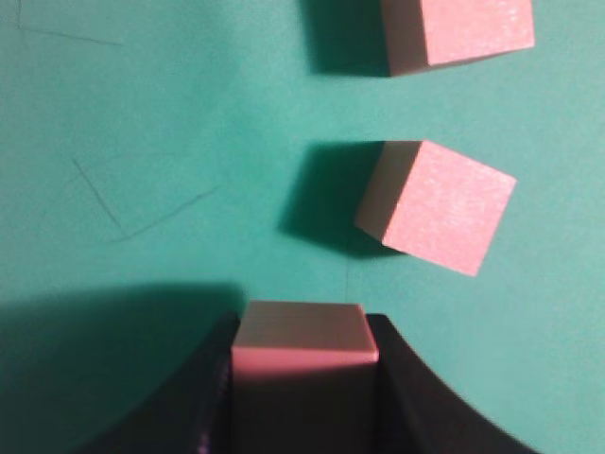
greater camera distance (the surface at (x=171, y=319), the surface at (x=412, y=426)) ... The surface at (x=171, y=319)
greater camera distance (the surface at (x=435, y=337), the surface at (x=58, y=17)) ... The surface at (x=435, y=337)
lens-to-surface at (x=177, y=363) distance ... 152 mm
the surface at (x=158, y=232) distance from viewpoint ... 145 mm
true distance the surface at (x=412, y=426) to the surface at (x=58, y=17) ... 137 mm
depth of the surface at (x=415, y=270) ... 161 mm
